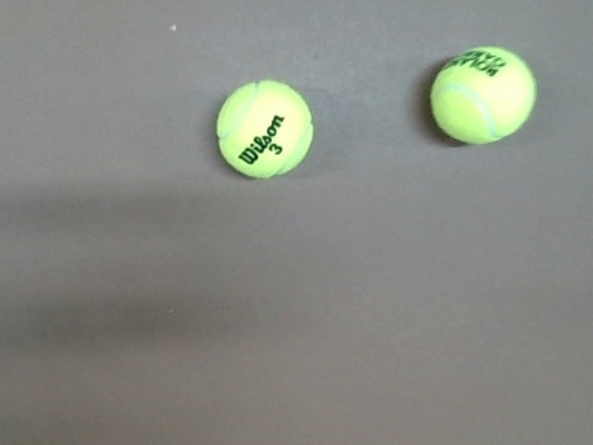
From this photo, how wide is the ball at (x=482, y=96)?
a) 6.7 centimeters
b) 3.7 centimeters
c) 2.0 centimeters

a

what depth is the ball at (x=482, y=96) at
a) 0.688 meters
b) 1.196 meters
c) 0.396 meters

c

